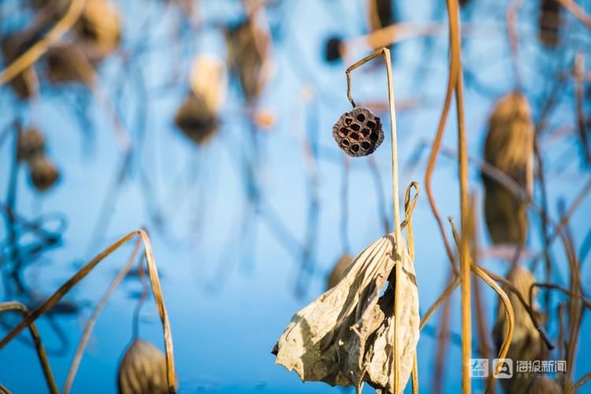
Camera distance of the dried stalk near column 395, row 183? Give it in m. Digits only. 1.69
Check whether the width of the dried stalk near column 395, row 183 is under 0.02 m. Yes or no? Yes.
